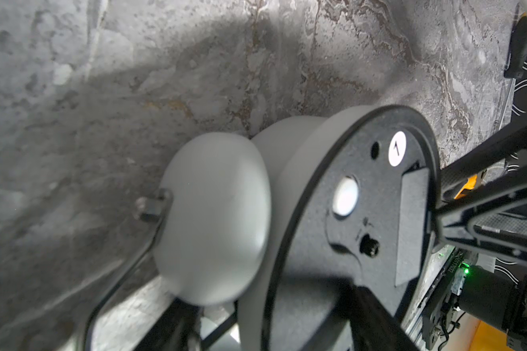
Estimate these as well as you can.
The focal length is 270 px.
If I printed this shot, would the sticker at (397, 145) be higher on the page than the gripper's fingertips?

Yes.

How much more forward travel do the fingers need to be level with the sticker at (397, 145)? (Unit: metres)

~0.027 m.

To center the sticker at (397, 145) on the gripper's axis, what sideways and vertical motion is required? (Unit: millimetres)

45 mm right, then 46 mm up.

